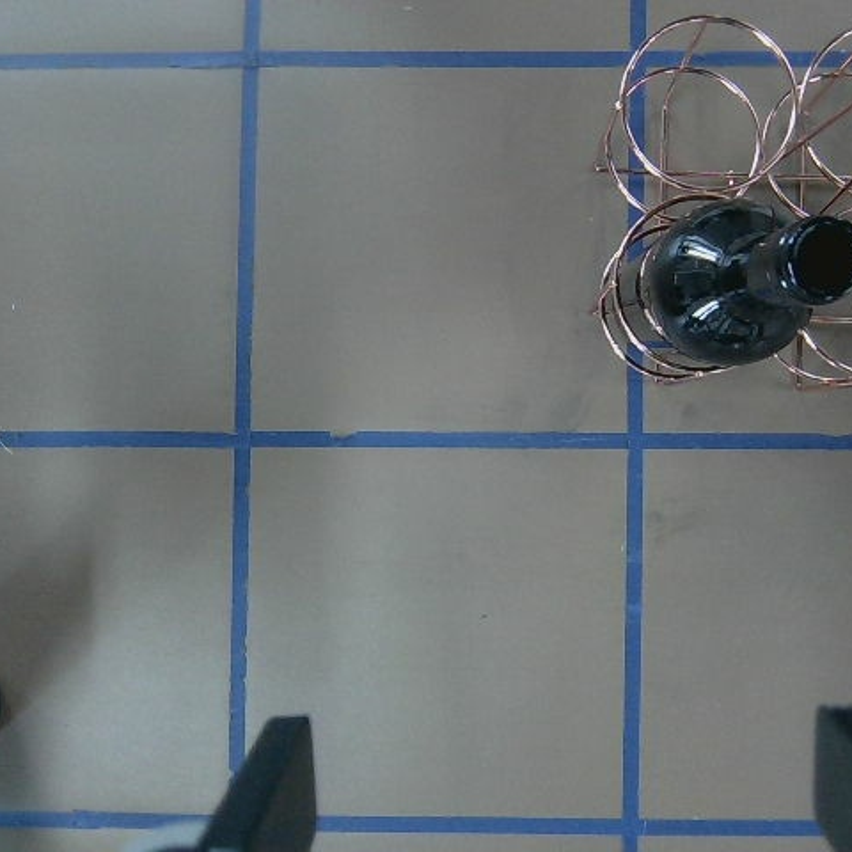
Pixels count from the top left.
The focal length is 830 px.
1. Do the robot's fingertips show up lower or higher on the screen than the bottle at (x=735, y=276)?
lower
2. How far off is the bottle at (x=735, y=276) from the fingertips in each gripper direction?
8.0 centimetres to the right; 9.8 centimetres up; 17.3 centimetres forward
